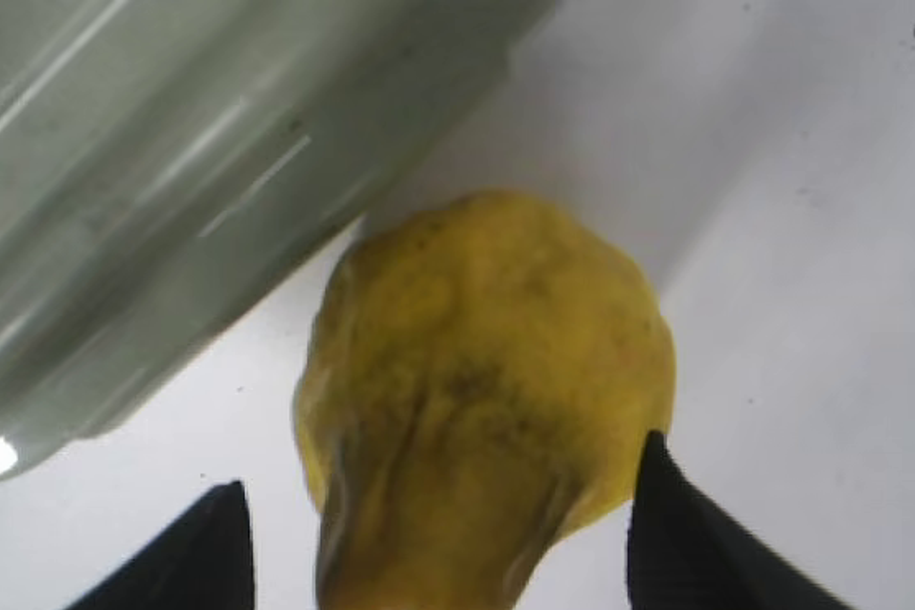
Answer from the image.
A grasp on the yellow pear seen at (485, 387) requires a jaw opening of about 2.8 inches.
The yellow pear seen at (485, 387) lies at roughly 4.8 inches from the camera.
